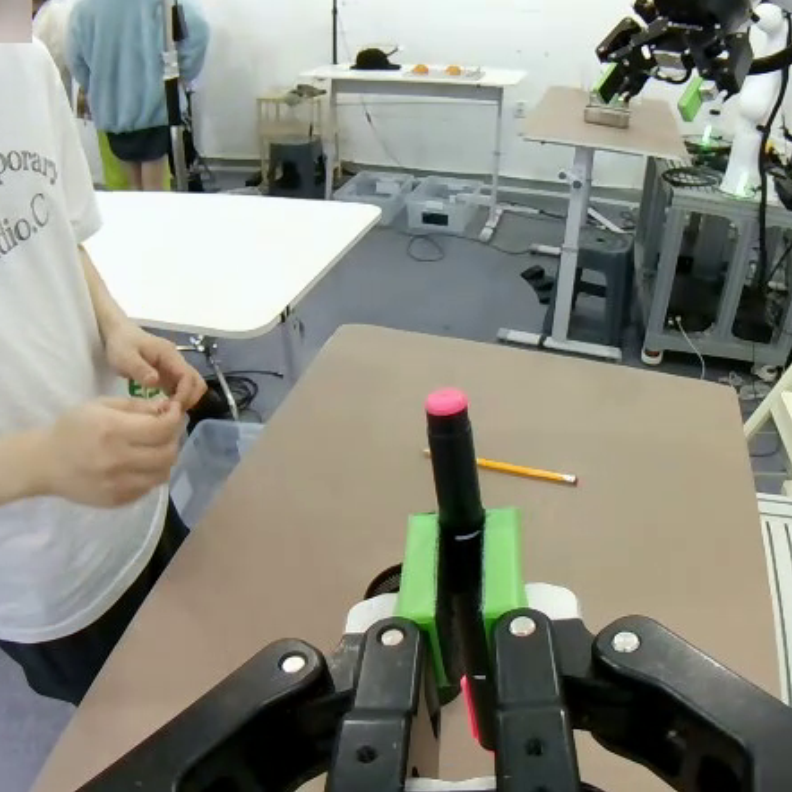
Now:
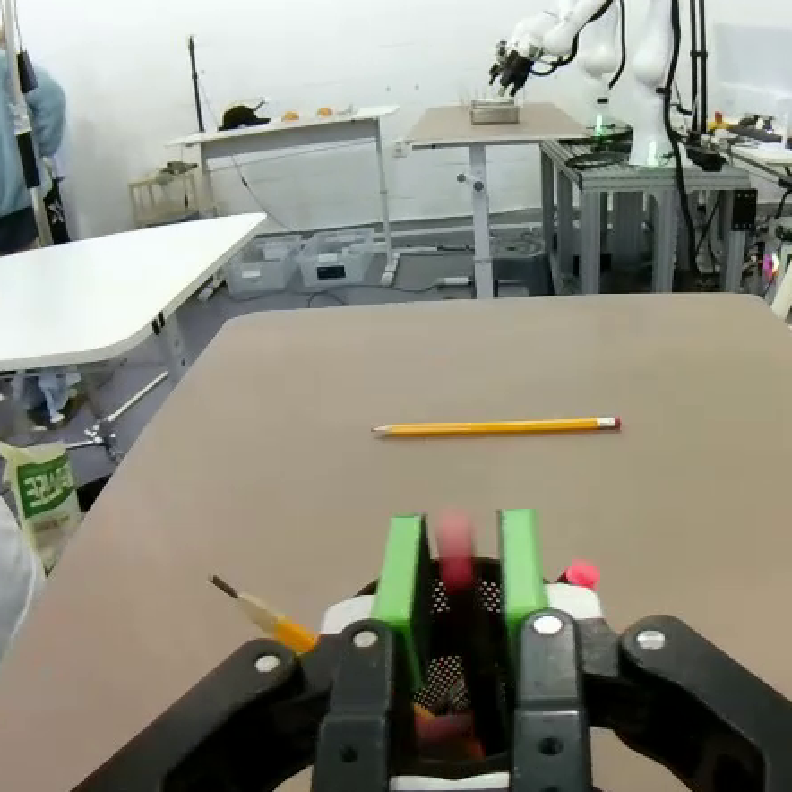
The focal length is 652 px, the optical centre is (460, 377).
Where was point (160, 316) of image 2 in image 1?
[287, 308]
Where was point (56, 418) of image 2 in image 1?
hidden
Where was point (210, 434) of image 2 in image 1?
[318, 430]
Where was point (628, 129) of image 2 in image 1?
[730, 147]
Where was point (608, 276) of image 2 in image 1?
[684, 281]
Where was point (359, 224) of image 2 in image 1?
[470, 174]
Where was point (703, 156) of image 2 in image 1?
[788, 196]
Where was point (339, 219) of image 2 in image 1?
[452, 166]
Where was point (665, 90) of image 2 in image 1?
[765, 128]
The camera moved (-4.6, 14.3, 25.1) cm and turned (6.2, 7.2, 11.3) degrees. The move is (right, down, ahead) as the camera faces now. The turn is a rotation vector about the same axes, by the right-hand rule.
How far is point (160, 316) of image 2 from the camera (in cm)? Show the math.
Same point in image 1: (287, 308)
Lens distortion: too large to triangulate
Depth by eye ≈ 74.3 cm
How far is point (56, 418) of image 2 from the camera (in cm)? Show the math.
Same point in image 1: hidden, so can't triangulate
Depth by eye ≈ 247.8 cm
